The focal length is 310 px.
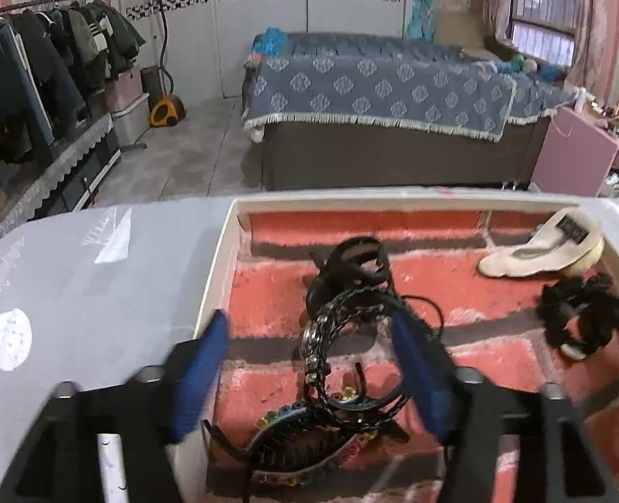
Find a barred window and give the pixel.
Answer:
[541, 23]

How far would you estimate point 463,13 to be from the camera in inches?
92.81

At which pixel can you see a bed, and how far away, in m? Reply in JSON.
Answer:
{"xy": [384, 93], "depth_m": 1.190}

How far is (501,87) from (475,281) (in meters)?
1.540

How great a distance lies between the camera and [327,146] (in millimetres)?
1351

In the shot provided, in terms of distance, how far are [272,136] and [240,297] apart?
1.218m

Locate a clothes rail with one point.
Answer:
(1, 10)

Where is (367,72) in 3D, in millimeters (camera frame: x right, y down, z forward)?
(242, -740, 1122)

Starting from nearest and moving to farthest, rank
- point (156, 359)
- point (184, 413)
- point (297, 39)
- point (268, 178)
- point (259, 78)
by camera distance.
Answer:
point (184, 413) < point (156, 359) < point (259, 78) < point (268, 178) < point (297, 39)

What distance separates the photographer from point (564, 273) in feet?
0.616

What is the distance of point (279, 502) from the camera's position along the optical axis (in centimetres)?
10.8

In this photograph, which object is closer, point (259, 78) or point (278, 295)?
point (278, 295)

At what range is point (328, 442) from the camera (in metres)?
0.113

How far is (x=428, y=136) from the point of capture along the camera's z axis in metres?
1.347

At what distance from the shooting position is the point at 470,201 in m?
0.229

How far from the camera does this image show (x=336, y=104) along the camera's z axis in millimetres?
1202

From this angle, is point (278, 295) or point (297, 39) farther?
point (297, 39)

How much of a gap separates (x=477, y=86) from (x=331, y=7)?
211.2 cm

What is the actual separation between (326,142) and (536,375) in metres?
1.323

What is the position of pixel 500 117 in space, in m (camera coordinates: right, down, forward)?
(1.006, -0.686, 1.285)
